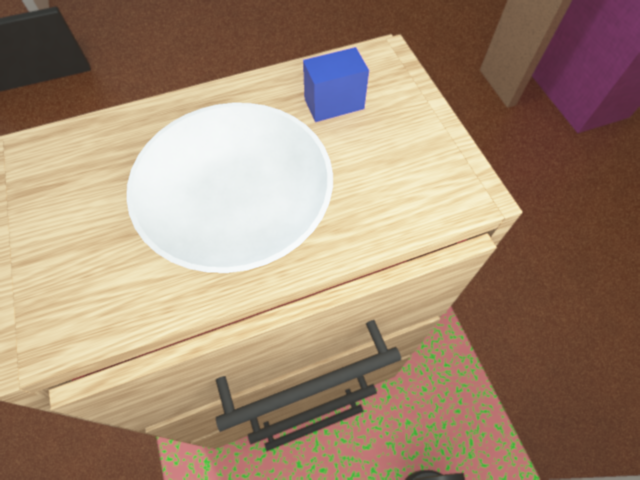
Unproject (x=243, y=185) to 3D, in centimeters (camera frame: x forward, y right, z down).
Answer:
(30.1, -5.1, -3.7)

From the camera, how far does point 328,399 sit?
64.7 cm

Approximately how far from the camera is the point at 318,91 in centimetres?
30.6

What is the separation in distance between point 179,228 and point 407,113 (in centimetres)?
18.6

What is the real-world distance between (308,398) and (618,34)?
1.625 meters

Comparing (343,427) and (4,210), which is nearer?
(4,210)

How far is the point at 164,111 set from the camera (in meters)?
0.337

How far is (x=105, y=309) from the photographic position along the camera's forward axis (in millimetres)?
264

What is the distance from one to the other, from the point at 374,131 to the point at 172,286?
178mm

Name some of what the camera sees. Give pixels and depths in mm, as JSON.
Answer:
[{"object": "bowl", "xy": [229, 187], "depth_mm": 300}]

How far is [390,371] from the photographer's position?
63.4cm

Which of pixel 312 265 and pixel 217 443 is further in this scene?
pixel 217 443

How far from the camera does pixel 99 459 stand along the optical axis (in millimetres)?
1238

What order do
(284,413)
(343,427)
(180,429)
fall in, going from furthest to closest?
(343,427), (284,413), (180,429)

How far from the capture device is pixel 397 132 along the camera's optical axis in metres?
0.328

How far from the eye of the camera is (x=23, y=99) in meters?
1.860

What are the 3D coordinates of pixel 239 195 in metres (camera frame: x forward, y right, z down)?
(0.297, -0.054, -0.030)

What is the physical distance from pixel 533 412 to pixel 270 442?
100.9 centimetres
